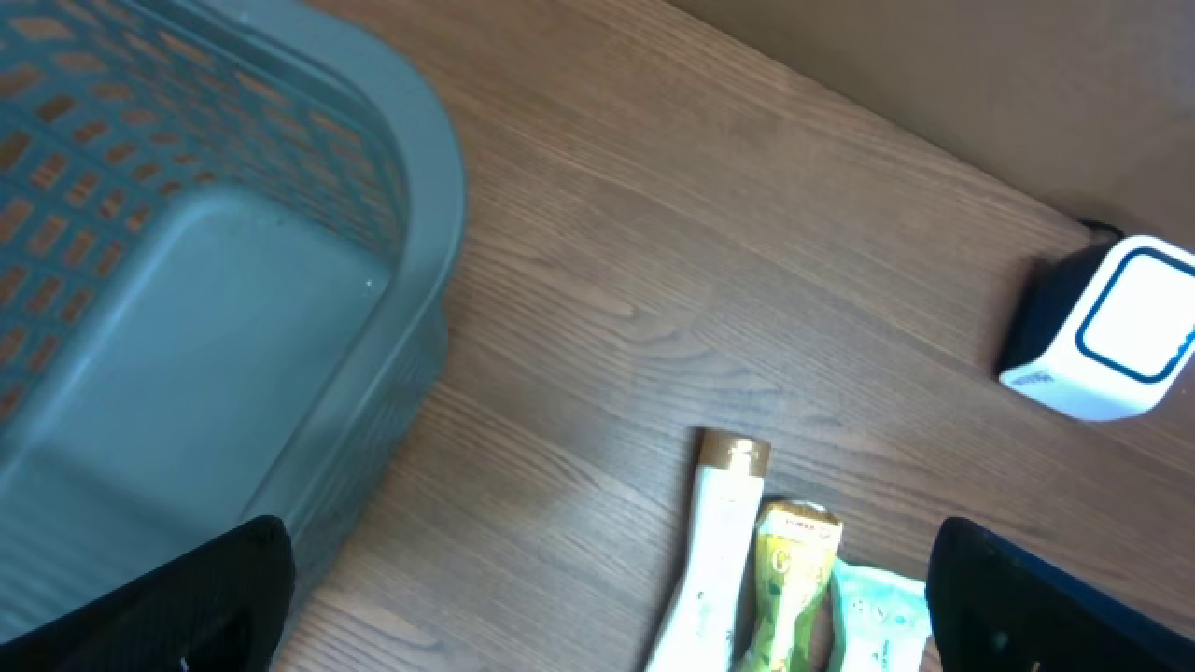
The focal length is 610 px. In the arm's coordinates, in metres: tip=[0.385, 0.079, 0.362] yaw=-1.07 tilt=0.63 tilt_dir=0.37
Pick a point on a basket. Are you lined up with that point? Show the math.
Basket: pixel (226, 277)
Where the gripper would land if it went straight down: (549, 464)
Offset right in the picture ≈ -0.235 m
Offset up in the picture ≈ 0.130 m
Picture right, in the arm's axes = (cos(yaw), sin(yaw)) = (cos(-1.07), sin(-1.07)) = (0.480, -0.877)
Picture up, in the arm's axes = (-sin(yaw), cos(yaw)) = (0.877, 0.480)
Move = offset right × picture right + offset up × picture up = -0.235 × (0.480, -0.877) + 0.130 × (0.877, 0.480) = (0.001, 0.268) m
New position = tip + move = (0.385, 0.079) + (0.001, 0.268) = (0.386, 0.347) m
Length of the move = √(0.001² + 0.268²) = 0.268 m
Lined up (within 0.02 m)? 0.268 ≥ 0.02, so no
